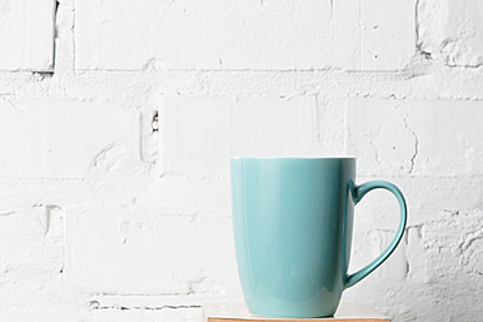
<question>Measure longest side of the mug rim. Report lengths in centimeters. Just the number.</question>
<answer>8.4</answer>
<question>I'd like to know the width of the mug handle seen at column 397, row 237. Report lengths in centimeters. Just the number.</question>
<answer>4.0</answer>
<question>Give me the longest visible dimension of the mug handle seen at column 397, row 237. Report lengths in centimeters. Just the number.</question>
<answer>6.8</answer>
